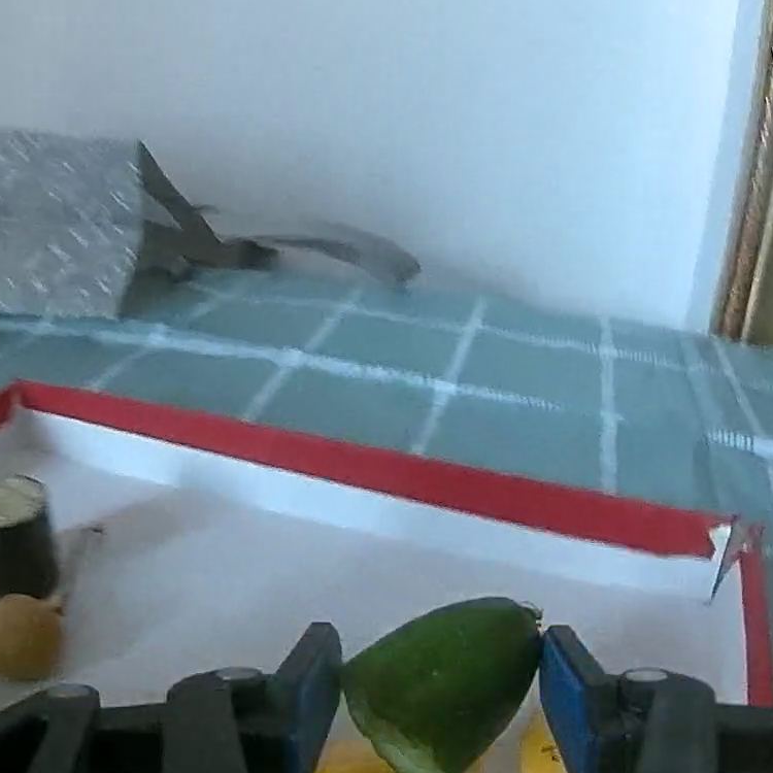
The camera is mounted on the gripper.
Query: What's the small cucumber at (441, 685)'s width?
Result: 2.5 centimeters
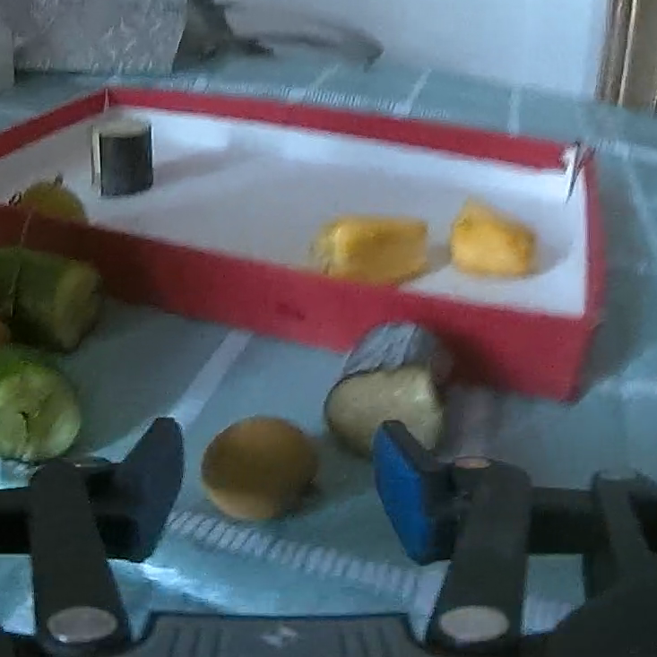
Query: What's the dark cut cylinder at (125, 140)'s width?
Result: 3.4 centimeters
